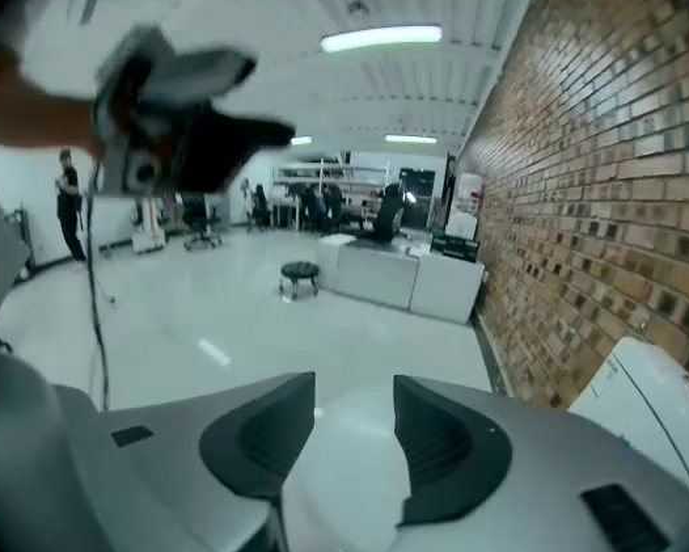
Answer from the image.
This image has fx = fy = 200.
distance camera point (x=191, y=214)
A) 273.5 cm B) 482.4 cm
A)
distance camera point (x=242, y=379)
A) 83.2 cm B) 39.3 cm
A)
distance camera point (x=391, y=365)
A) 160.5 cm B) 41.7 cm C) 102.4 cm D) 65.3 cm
C)
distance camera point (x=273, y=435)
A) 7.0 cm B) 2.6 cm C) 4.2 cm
A)
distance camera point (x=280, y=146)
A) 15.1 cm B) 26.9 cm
A)
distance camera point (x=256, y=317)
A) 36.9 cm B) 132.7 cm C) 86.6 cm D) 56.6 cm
B)
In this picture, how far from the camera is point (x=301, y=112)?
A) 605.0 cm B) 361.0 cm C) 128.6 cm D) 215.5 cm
B)
